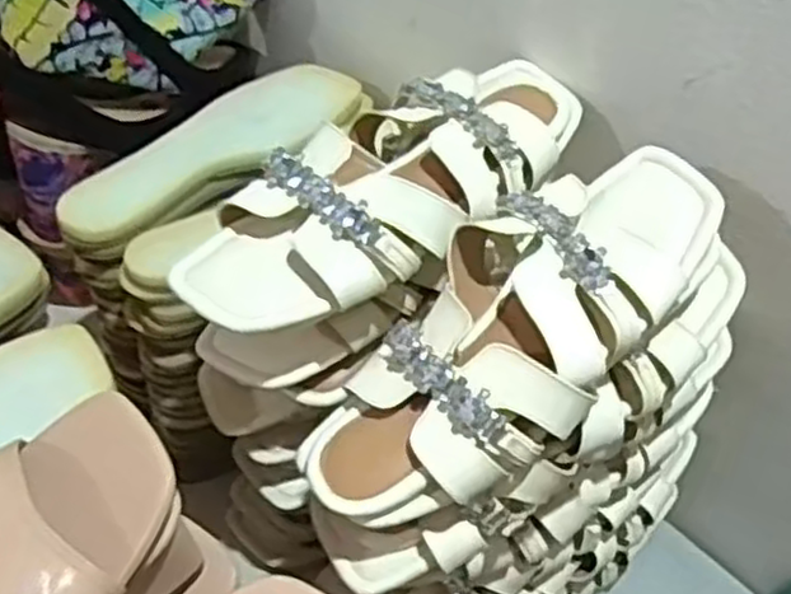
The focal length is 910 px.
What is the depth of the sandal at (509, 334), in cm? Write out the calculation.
Opposite edges: (682, 158), (346, 518)
Actual size ≈ 24.1 cm
Size in the image = √((682 − 346)² + (518 − 158)²) = 492 px
Depth = focal length × actual size ÷ size in the image = 910 × 24.1 ÷ 492 = 44.6 cm
